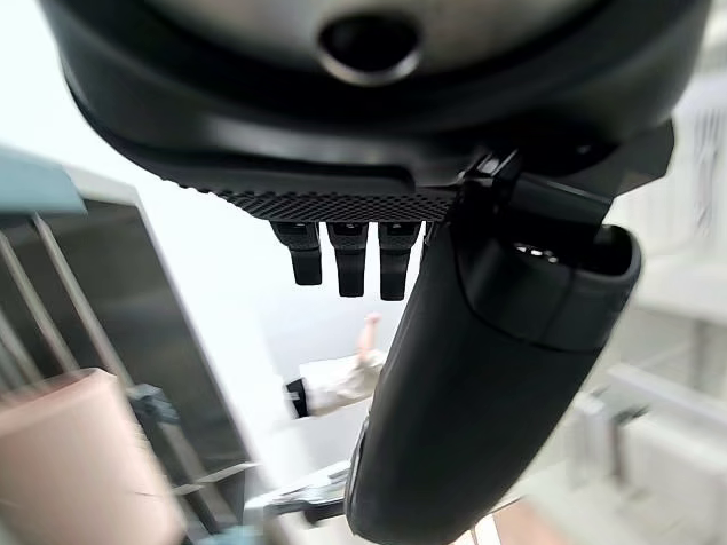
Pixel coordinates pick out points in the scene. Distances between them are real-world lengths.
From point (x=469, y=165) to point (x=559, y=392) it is 4 cm.
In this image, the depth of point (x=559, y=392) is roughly 6 cm.
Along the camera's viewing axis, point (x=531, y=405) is 6 cm out.
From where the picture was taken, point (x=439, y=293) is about 6 cm away.
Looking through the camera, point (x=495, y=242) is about 6 cm away.
